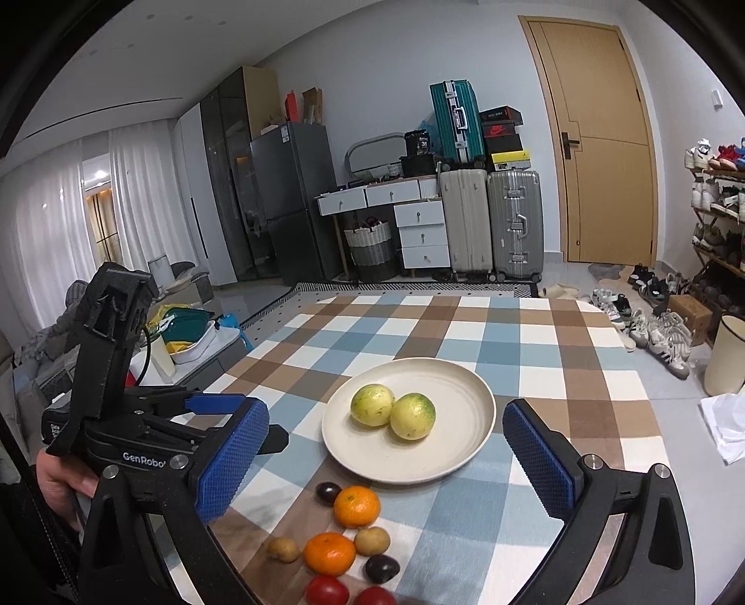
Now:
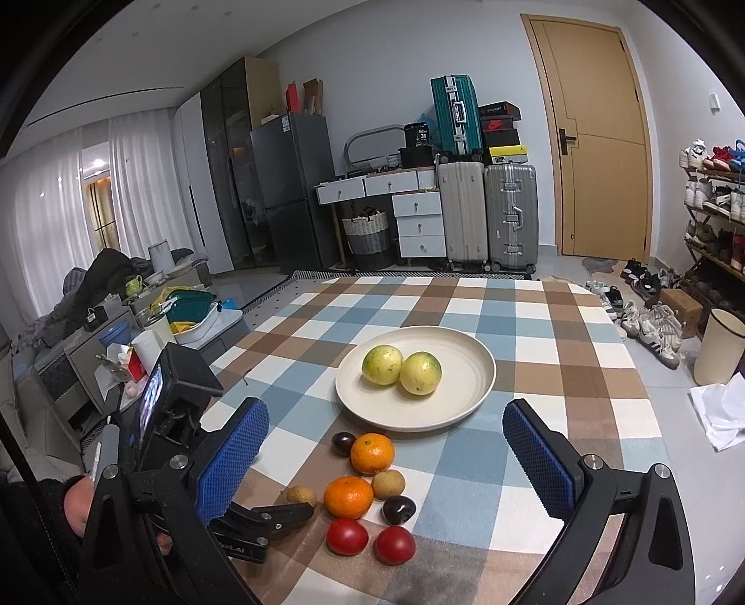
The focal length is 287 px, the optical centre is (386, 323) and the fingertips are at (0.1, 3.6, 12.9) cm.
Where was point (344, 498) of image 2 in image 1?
[323, 558]
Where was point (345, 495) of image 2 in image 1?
[325, 555]
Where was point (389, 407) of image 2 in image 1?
[377, 453]
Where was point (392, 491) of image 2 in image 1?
[374, 550]
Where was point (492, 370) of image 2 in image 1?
[492, 410]
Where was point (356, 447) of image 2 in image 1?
[339, 501]
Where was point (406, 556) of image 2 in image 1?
out of view
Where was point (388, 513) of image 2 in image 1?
[370, 571]
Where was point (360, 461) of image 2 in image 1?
[342, 517]
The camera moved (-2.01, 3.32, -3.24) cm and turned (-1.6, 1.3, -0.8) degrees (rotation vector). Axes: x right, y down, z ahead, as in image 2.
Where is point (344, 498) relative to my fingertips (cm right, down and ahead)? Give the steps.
Match in image 1: (323, 558)
Lens distortion: too large to triangulate
Depth ≈ 19.3 cm
Right of the camera ≈ -3.3 cm
Down from the camera ≈ 13.8 cm
From the fingertips = (right, down, depth) - fingertips = (-3.3, 13.8, 19.3) - (0.1, 3.6, 12.9) = (-3.4, 10.2, 6.4) cm
Is that point where the fingertips would close? no
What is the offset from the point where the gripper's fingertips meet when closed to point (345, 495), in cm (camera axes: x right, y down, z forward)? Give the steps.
Match in image 1: (325, 555)
Lens distortion: too large to triangulate
Depth ≈ 19.5 cm
Right of the camera ≈ -3.2 cm
Down from the camera ≈ 13.6 cm
From the fingertips = (right, down, depth) - fingertips = (-3.2, 13.6, 19.5) - (0.1, 3.6, 12.9) = (-3.3, 10.0, 6.6) cm
Is that point where the fingertips would close? no
